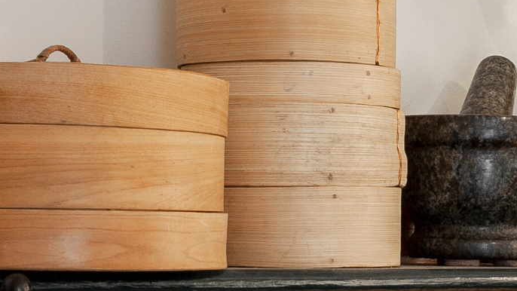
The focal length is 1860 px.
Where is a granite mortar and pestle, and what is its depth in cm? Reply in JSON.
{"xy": [482, 174], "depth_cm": 136.9}
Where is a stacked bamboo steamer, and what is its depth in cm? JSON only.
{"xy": [297, 5], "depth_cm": 127.5}
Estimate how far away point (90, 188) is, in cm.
115.1
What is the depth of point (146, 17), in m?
1.401
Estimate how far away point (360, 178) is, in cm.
129.2
